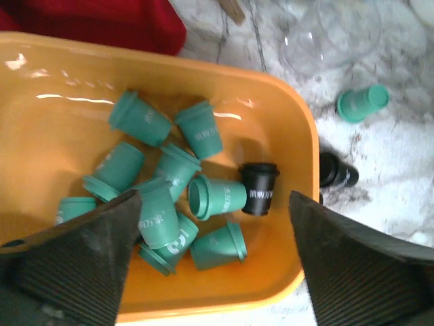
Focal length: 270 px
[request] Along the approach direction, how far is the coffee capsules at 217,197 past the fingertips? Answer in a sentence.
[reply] The forward distance from the fingertips along the gripper's axis to the coffee capsules at 217,197 is 1.2 in.
